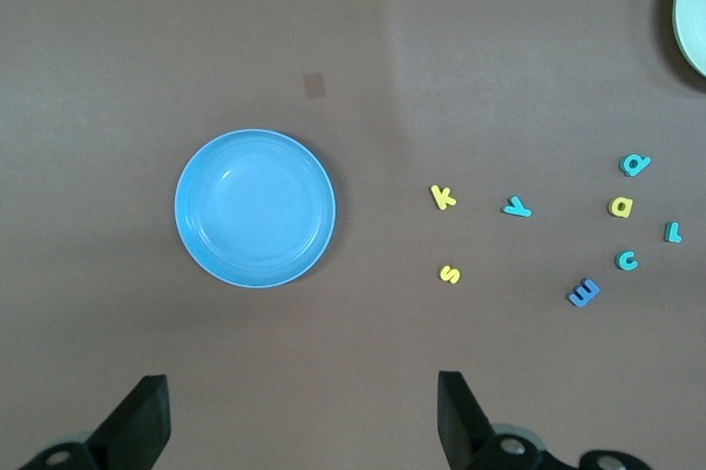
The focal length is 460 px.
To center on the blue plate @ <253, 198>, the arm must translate left.
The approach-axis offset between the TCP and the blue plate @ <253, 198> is 41.5 centimeters.
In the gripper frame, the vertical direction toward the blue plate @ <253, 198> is up.
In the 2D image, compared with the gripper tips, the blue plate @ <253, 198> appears higher.
